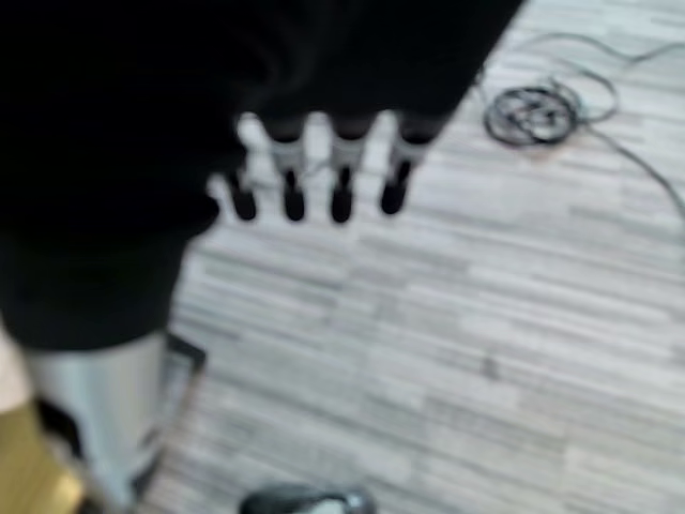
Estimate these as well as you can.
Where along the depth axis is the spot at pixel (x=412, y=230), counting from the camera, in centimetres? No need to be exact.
It's roughly 68 cm from the lens.
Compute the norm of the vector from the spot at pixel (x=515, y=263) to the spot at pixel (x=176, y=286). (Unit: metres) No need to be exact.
It comes to 0.67 m.
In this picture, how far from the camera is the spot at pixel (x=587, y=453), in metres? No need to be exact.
Depth: 0.49 m.
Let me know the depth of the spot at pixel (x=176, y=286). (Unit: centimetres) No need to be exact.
About 7 cm from the camera.
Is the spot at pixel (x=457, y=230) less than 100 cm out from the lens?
Yep
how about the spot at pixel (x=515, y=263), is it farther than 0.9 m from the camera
Nope
